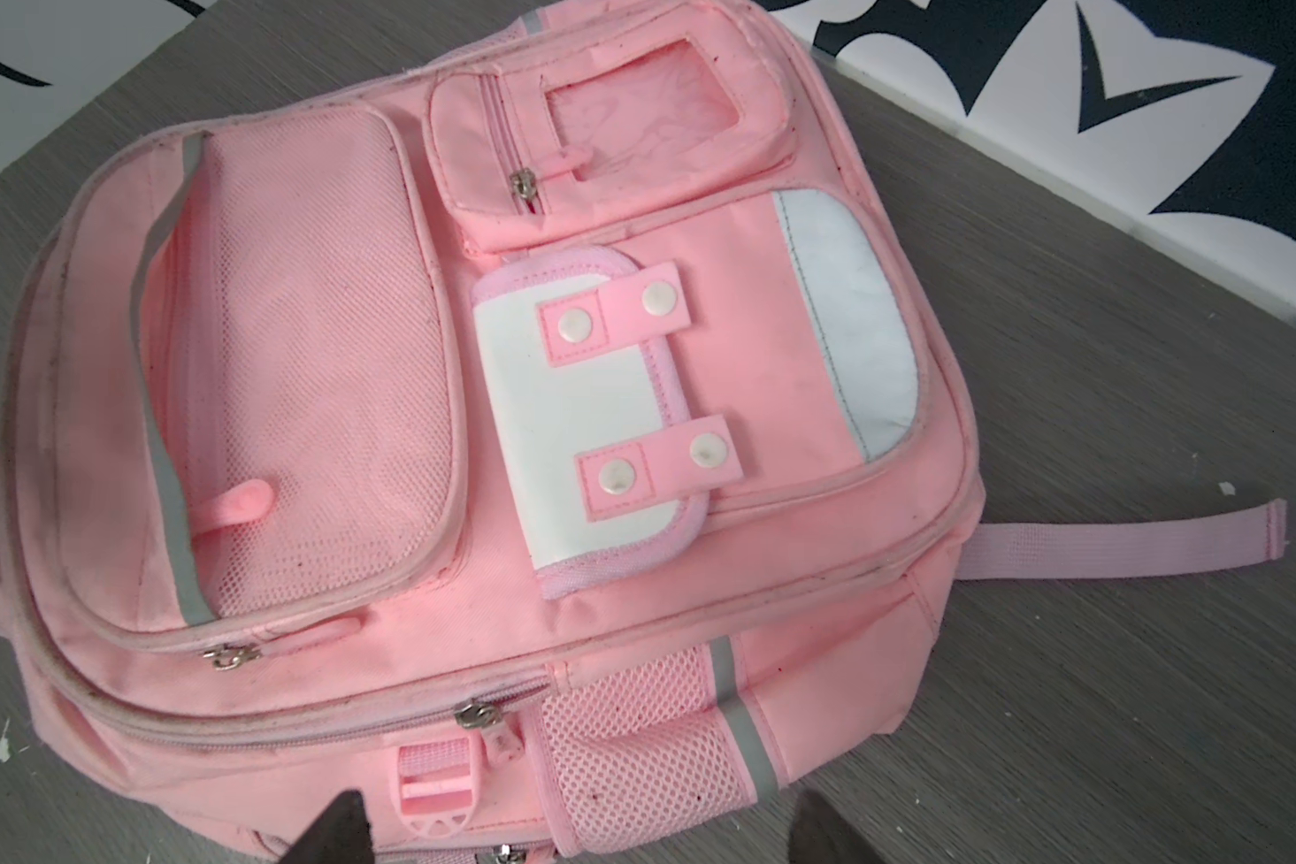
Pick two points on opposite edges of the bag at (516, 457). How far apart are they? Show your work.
Real size: about 36.3 cm
Edges: (38, 731), (895, 241)
Size in the image = sqrt((895 - 38)^2 + (731 - 241)^2) = 987 px
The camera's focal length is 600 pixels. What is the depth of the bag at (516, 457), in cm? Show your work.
Distance = focal length * real size / size in the image = 600 * 36.3 / 987 = 22.1 cm
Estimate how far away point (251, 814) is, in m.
0.210
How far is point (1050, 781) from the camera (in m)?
0.264
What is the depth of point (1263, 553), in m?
0.288
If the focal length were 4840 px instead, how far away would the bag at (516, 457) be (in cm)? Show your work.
Distance = focal length * real size / size in the image = 4840 * 36.3 / 987 = 178.0 cm
